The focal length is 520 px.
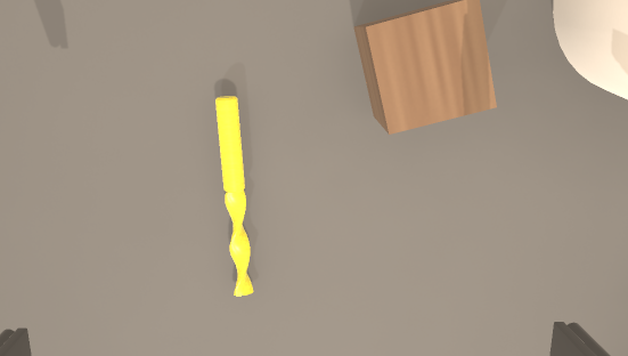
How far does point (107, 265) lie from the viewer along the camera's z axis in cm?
17.6

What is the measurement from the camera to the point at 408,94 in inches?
5.29

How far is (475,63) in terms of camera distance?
0.133m

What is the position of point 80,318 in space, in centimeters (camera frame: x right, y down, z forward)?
(-8.3, 5.0, 18.1)

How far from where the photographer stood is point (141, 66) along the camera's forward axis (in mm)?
157

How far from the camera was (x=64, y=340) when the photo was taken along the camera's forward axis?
0.183 metres

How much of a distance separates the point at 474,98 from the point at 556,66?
0.044 m

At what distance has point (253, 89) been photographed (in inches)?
6.32

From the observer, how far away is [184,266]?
0.579 feet

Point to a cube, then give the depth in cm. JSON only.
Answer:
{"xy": [426, 65], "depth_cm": 13.3}

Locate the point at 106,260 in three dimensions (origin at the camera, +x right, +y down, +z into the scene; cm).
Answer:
(-7.1, 2.8, 17.5)

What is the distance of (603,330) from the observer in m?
0.188
